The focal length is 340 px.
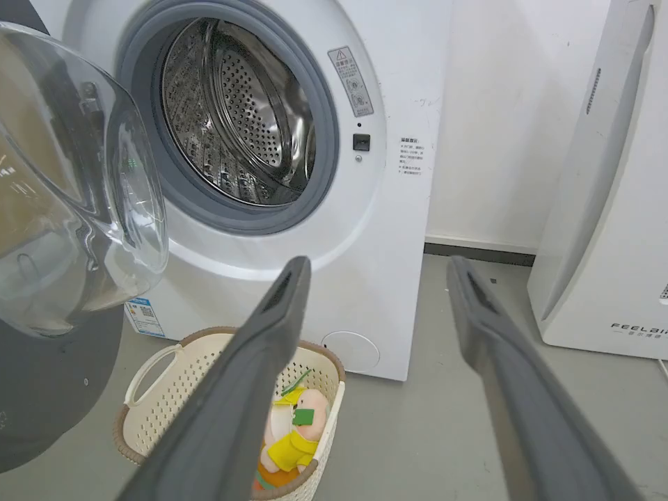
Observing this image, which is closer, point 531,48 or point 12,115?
point 12,115

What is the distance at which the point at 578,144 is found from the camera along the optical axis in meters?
0.611

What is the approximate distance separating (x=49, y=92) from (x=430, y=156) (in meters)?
0.366

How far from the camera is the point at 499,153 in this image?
840 mm

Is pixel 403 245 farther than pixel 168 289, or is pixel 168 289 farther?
pixel 168 289

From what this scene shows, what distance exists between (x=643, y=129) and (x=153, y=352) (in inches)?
39.41

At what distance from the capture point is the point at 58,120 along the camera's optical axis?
0.293m

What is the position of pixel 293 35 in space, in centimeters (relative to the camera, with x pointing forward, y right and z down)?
(40.6, -4.7, -25.3)

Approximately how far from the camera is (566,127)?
2.501 feet

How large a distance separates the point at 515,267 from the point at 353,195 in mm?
738

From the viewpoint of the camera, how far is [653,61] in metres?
0.405

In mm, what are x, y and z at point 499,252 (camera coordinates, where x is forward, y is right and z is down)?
(990, 500, 7)

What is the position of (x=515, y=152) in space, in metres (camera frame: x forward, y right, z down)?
(0.827, 0.461, -0.252)

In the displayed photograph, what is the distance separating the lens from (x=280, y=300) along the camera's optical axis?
0.095 meters

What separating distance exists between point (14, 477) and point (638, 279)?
1.125m

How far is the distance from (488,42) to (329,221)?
579 mm

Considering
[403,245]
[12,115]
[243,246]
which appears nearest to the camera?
[12,115]

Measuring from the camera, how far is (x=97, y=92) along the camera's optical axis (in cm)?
33.4

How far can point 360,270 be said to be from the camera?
0.537 metres

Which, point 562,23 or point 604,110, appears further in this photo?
point 562,23

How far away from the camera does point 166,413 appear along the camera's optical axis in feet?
1.903

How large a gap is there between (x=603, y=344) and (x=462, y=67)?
0.700 m

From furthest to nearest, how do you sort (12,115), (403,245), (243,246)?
(243,246) → (403,245) → (12,115)
